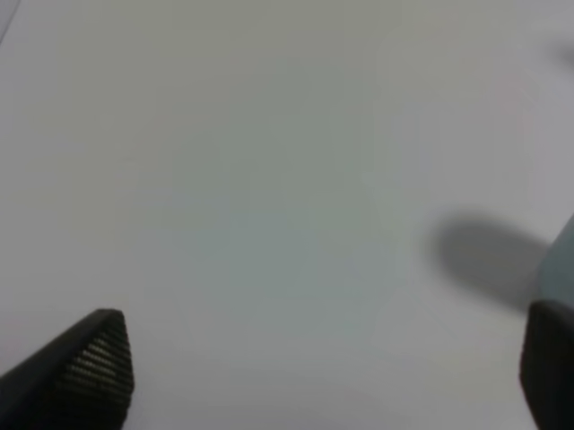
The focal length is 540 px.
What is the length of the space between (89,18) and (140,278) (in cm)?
34.6

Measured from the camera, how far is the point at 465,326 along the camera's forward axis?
368 mm

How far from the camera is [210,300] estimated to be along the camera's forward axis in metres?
0.382

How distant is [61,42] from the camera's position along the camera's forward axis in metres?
0.572

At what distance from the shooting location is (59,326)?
0.371 m

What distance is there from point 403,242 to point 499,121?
0.552 feet

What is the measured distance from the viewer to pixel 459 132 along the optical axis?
1.591 feet

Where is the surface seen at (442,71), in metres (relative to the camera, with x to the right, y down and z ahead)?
(0.154, -0.138, 0.539)

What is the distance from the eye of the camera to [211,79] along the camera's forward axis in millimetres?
533

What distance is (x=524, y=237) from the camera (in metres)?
0.413

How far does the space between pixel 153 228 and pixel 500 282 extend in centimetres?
25.9

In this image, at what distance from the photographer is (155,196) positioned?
44.2cm

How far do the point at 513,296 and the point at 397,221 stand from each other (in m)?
0.097

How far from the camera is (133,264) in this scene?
0.402m

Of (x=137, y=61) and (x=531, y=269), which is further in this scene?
(x=137, y=61)

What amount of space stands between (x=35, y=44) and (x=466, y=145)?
17.43 inches

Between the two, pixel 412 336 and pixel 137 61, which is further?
pixel 137 61

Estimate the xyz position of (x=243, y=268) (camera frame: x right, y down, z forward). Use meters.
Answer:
(-0.031, 0.042, 0.399)

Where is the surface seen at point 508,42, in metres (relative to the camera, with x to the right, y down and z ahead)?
(0.229, -0.174, 0.567)

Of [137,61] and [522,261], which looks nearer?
[522,261]

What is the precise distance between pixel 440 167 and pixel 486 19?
0.233 metres
